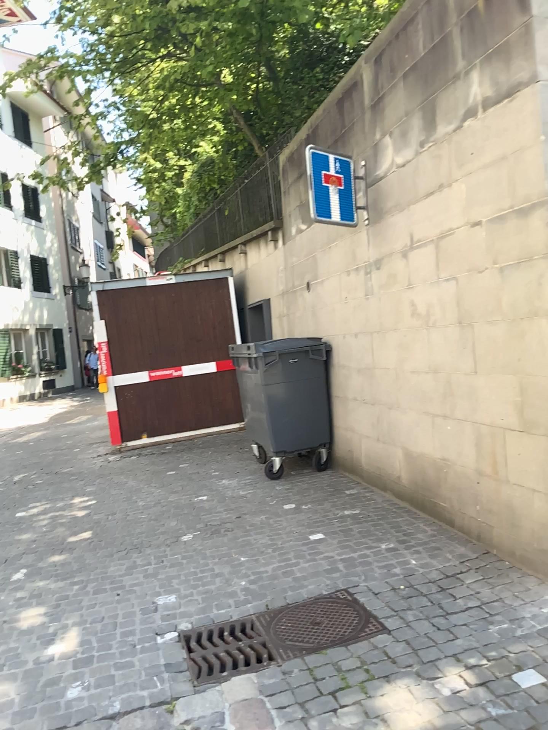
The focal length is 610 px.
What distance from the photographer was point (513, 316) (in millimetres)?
3176

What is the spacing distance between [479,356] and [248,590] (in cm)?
186

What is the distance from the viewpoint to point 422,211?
400cm

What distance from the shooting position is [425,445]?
13.8 feet

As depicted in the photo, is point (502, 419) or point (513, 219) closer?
point (513, 219)

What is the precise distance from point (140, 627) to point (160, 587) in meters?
0.47

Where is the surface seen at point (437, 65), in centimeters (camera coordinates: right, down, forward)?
(99, -183, 373)

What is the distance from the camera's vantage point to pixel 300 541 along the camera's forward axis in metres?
4.04

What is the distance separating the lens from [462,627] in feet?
8.98

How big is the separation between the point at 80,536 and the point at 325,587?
7.07 ft

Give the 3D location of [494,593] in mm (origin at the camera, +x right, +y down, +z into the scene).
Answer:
(1085, 1144, 3020)

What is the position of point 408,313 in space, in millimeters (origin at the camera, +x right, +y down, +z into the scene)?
(946, -350, 4324)

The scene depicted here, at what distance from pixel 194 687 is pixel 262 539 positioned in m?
1.67

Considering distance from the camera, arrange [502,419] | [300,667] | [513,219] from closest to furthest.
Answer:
[300,667]
[513,219]
[502,419]

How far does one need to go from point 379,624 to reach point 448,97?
297 cm

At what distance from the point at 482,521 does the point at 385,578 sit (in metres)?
0.70

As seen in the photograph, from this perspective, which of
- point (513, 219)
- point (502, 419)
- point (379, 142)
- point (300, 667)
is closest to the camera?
point (300, 667)

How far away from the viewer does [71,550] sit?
4309 mm

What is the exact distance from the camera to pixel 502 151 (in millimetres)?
3176

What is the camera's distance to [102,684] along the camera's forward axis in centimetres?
262

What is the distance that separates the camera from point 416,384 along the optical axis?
14.0ft
